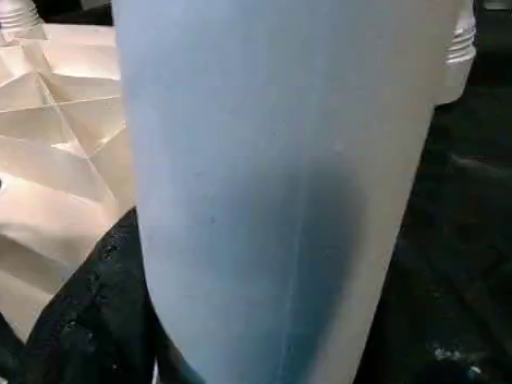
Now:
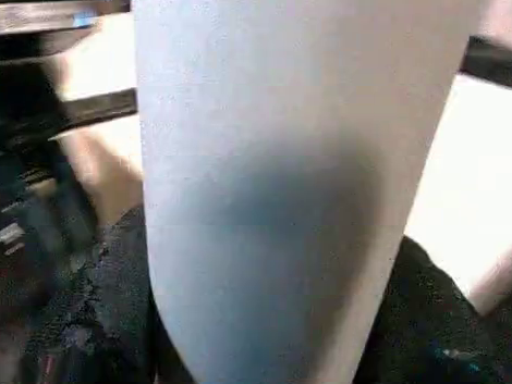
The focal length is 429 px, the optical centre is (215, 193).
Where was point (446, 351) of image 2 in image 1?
on the gripper
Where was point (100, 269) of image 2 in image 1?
on the gripper
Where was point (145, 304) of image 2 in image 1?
on the gripper
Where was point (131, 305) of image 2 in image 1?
on the gripper
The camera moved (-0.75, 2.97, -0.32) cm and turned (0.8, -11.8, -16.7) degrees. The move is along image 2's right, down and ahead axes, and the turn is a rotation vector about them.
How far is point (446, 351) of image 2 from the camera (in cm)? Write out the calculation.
Same point in image 1: it moves with the camera, so can't triangulate
Estimated depth ≈ 6.4 cm
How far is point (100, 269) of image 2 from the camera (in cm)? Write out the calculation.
Same point in image 1: it moves with the camera, so can't triangulate
Estimated depth ≈ 7.6 cm
